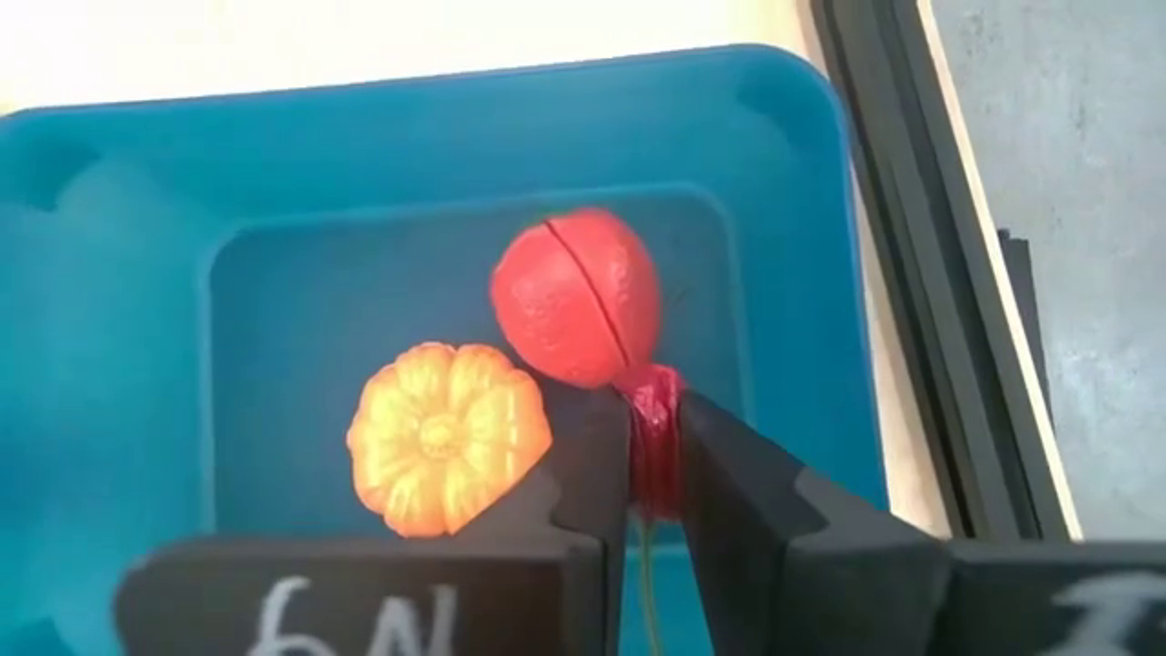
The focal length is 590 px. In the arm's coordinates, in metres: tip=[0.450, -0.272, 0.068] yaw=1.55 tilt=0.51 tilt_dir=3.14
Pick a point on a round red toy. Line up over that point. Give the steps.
Round red toy: pixel (578, 296)
Where the gripper would land: (640, 426)
Error right in the picture ≈ -0.013 m
Error up in the picture ≈ 0.031 m
Picture right, in the arm's axes = (cos(yaw), sin(yaw)) = (cos(1.55), sin(1.55)) = (0.021, 1.000)
Picture up, in the arm's axes = (-sin(yaw), cos(yaw)) = (-1.000, 0.021)
Move = error right × picture right + error up × picture up = -0.013 × (0.021, 1.000) + 0.031 × (-1.000, 0.021) = (-0.031, -0.012) m
Target = tip + move = (0.450, -0.272) + (-0.031, -0.012) = (0.419, -0.284) m
Distance to move = √((-0.031)² + (-0.012)²) = 0.033 m
Lined up to begin with (within 0.02 m)? 0.033 ≥ 0.02, so no
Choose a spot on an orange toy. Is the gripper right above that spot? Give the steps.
Orange toy: pixel (447, 438)
Where the gripper would land: (640, 426)
Error right in the picture ≈ -0.044 m
Error up in the picture ≈ -0.004 m
Picture right, in the arm's axes = (cos(yaw), sin(yaw)) = (cos(1.55), sin(1.55)) = (0.021, 1.000)
Picture up, in the arm's axes = (-sin(yaw), cos(yaw)) = (-1.000, 0.021)
Move = error right × picture right + error up × picture up = -0.044 × (0.021, 1.000) + (-0.004) × (-1.000, 0.021) = (0.003, -0.044) m
Target = tip + move = (0.450, -0.272) + (0.003, -0.044) = (0.453, -0.316) m
Distance to move = √(0.003² + (-0.044)²) = 0.044 m
Lined up (within 0.02 m)? 0.044 ≥ 0.02, so no
